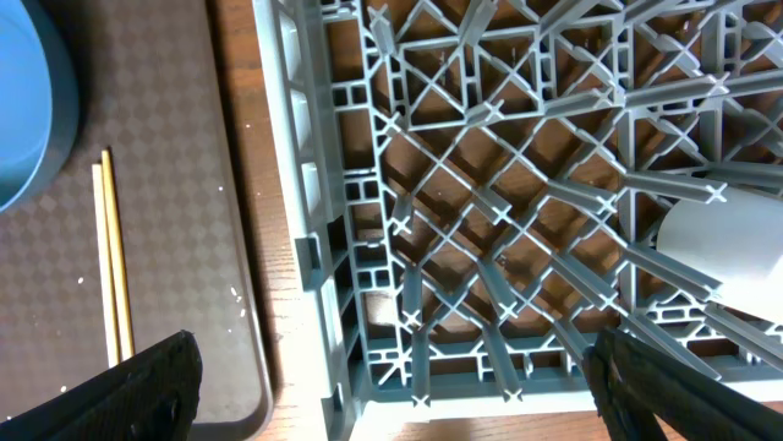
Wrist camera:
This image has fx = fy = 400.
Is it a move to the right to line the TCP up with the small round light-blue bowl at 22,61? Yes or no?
No
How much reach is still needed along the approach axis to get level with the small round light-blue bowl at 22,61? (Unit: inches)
The small round light-blue bowl at 22,61: 9.7 inches.
